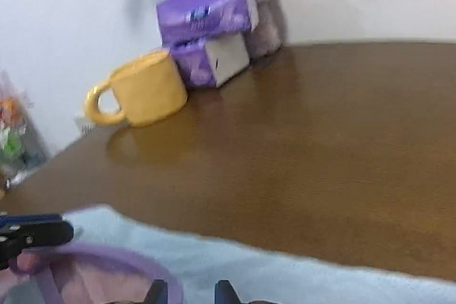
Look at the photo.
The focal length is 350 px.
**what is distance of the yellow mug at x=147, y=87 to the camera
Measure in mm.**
About 453 millimeters.

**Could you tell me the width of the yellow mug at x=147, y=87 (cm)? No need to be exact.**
Somewhere near 15 centimeters.

